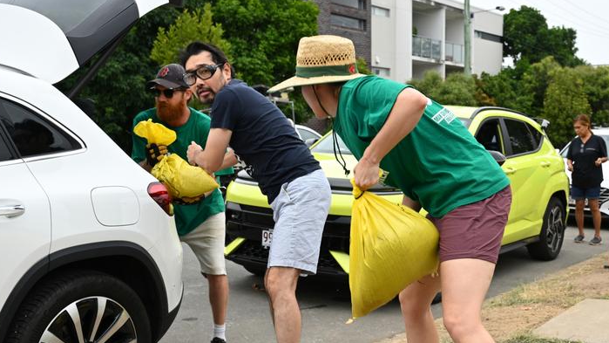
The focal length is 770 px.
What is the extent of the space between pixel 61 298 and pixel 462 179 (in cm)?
182

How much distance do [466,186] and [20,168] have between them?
1.94 meters

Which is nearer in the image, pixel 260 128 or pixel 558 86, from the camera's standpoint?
pixel 260 128

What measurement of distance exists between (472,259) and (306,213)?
3.94ft

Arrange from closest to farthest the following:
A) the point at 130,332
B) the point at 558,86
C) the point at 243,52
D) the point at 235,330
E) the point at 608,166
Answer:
the point at 130,332 < the point at 235,330 < the point at 608,166 < the point at 243,52 < the point at 558,86

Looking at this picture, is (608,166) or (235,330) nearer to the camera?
(235,330)

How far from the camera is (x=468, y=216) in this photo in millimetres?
3023

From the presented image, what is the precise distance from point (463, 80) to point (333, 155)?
31.9m

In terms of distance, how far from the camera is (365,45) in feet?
133

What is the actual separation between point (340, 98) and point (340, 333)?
3.05 meters

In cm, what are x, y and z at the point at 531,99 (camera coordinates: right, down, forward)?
(1350, -423, 4502)

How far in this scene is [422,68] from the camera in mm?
49460

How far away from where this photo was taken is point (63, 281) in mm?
3590

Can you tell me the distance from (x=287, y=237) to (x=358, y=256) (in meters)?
0.94

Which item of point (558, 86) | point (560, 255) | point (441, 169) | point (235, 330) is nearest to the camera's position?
point (441, 169)

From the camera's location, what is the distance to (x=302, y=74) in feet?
10.6

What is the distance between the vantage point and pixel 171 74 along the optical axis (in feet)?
15.0

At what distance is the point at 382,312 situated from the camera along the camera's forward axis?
6.61 m

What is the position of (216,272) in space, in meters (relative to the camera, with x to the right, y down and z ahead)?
(-0.54, 0.62, 4.92)

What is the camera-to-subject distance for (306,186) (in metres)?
4.03

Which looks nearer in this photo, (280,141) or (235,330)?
(280,141)

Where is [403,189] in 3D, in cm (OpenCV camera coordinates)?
(44, 8, 338)

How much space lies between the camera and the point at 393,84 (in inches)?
122
